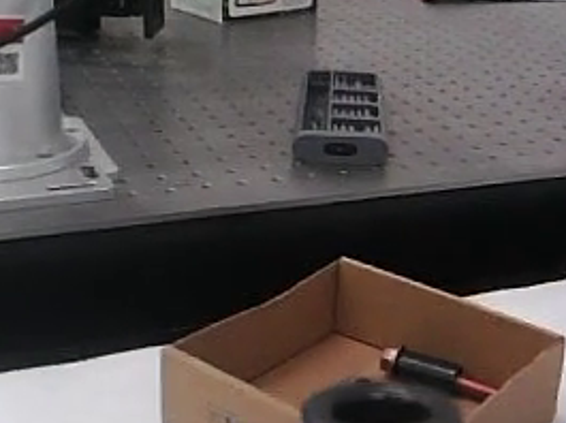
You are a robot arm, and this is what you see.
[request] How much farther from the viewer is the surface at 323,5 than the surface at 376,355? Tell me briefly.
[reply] 66.1 cm behind.
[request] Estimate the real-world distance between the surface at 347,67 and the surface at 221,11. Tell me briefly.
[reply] It comes to 23.3 cm.
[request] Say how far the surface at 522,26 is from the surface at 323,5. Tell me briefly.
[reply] Roughly 23.8 cm.
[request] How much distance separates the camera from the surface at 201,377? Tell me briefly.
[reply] 50.1 cm, roughly.
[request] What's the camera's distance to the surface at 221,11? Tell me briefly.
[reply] I'd say 117.6 cm.
